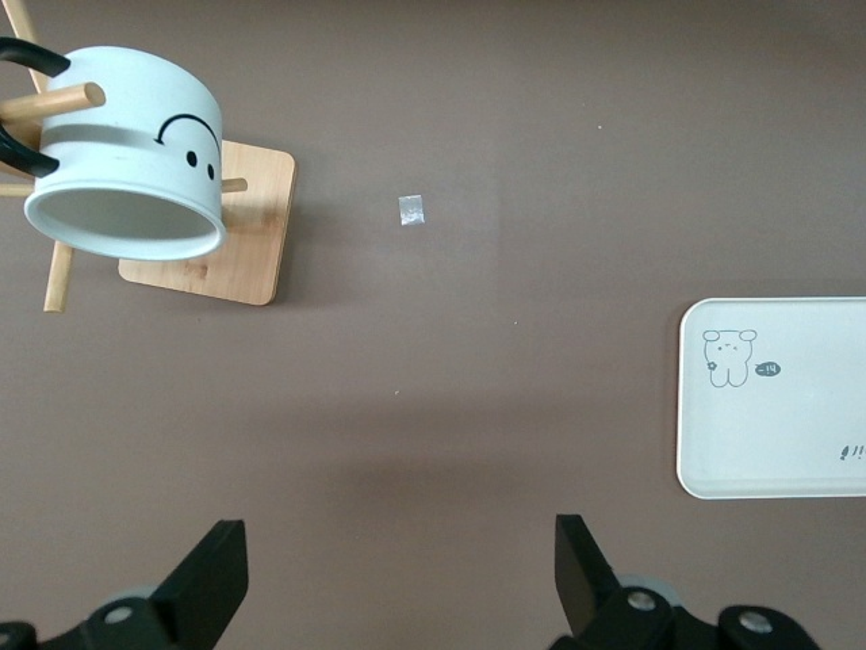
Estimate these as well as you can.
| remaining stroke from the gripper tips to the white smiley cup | 4.1 inches |
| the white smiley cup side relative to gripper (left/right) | left |
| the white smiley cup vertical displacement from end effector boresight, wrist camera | 5.2 inches up |
